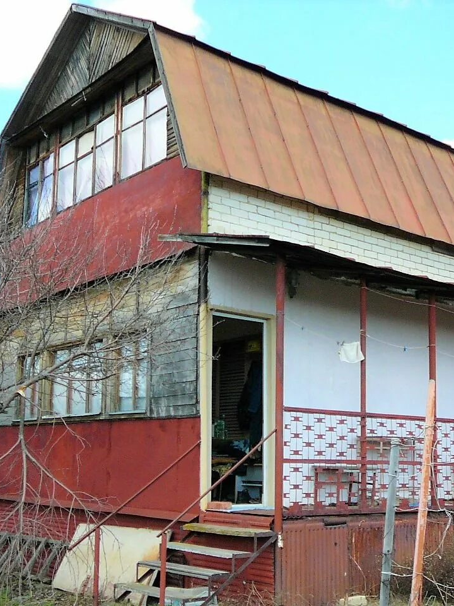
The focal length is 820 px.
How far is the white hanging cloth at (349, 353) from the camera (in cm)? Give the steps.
Edges: (338, 354), (364, 355)
True size: about 31.5 cm
Apparent size = sqrt((364 - 338)^2 + (355 - 354)^2) = 26 px
Distance = focal length * true size / apparent size = 820 * 31.5 / 26 = 993.5 cm
